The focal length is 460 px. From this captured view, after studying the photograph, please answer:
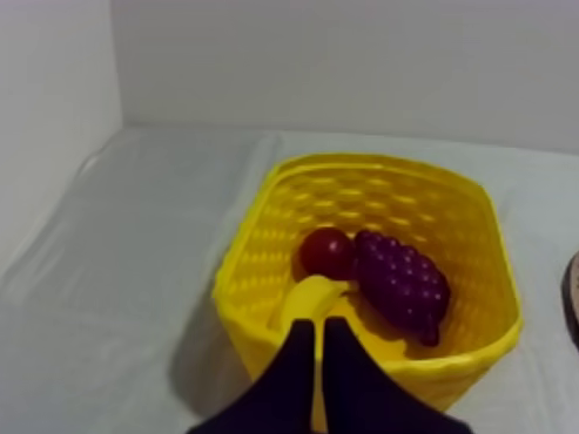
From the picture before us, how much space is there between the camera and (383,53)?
0.638m

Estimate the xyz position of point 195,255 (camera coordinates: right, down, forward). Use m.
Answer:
(-0.097, 0.039, 0.464)

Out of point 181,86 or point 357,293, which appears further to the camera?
point 181,86

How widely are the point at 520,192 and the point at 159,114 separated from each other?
588mm

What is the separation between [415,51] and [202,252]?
428mm

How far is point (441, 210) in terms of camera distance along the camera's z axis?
392 millimetres

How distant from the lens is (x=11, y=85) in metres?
0.435

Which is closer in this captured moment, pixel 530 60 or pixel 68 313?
pixel 68 313

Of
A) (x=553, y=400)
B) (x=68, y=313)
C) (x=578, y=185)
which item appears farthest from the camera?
(x=578, y=185)

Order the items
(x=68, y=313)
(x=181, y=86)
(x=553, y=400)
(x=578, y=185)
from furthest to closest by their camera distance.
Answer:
(x=181, y=86) → (x=578, y=185) → (x=68, y=313) → (x=553, y=400)

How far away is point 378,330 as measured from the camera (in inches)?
14.66

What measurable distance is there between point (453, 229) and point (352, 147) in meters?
0.316

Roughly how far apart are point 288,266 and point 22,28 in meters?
0.413

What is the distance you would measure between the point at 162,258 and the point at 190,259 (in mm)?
32

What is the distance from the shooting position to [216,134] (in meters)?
0.702

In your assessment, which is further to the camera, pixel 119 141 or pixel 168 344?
pixel 119 141

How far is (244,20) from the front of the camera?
0.637 metres

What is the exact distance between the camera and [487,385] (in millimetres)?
333

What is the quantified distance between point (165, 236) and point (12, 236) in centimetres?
19.2

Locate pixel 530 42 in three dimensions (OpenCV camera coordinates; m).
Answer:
(0.364, -0.268, 0.585)

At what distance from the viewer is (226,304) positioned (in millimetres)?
259

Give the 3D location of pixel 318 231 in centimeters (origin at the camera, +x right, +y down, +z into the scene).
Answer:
(2.7, 1.3, 41.8)

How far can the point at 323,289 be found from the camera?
37.6 centimetres
